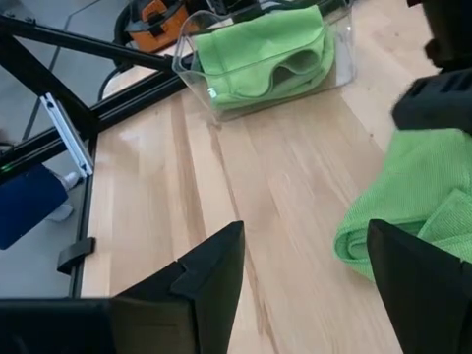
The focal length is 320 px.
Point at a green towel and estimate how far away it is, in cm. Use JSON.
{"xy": [267, 54], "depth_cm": 44.9}
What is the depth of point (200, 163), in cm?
46.7
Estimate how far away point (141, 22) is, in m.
1.982
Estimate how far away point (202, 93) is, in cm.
47.3
